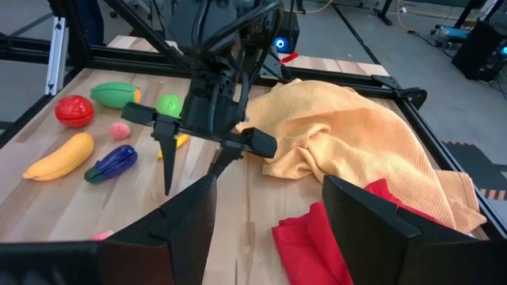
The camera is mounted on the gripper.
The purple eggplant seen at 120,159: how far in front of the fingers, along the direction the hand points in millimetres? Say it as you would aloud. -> two hundred thirty millimetres
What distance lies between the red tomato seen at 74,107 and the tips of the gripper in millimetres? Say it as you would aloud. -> four hundred twenty-three millimetres
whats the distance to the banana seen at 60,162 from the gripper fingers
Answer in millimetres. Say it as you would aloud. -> three hundred fifty-seven millimetres
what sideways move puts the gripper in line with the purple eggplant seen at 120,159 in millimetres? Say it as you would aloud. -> one hundred ninety-four millimetres to the left
